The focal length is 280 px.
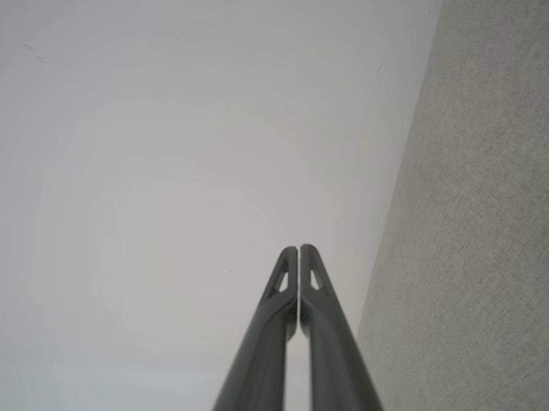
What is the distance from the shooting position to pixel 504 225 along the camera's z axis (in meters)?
0.178

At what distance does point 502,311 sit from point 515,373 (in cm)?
3.8

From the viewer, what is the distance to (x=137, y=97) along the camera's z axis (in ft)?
1.537

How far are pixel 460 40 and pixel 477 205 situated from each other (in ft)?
0.541

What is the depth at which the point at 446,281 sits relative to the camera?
249 mm

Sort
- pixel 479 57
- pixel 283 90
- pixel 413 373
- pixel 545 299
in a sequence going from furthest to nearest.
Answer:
pixel 283 90 → pixel 413 373 → pixel 479 57 → pixel 545 299

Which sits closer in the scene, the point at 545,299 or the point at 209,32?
the point at 545,299

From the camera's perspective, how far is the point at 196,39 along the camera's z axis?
17.02 inches

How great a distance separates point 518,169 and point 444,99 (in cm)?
14.3

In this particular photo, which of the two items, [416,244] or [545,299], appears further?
[416,244]

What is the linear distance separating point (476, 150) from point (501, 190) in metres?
0.045

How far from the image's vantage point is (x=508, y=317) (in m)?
0.172

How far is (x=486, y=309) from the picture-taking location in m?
0.193

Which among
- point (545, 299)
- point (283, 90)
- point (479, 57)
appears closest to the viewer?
point (545, 299)

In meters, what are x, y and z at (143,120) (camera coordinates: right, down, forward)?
(-0.217, -0.143, 0.481)

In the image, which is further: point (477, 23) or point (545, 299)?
point (477, 23)

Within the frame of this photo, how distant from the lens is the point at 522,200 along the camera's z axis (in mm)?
163

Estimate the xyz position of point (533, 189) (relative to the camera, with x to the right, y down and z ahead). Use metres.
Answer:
(0.155, -0.010, 0.154)

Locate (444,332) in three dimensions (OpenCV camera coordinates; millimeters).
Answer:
(158, 119, 250)

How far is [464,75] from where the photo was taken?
0.781ft

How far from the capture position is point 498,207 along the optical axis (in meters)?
0.183

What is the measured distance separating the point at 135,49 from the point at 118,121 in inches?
4.71

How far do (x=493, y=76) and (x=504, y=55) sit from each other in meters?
0.016
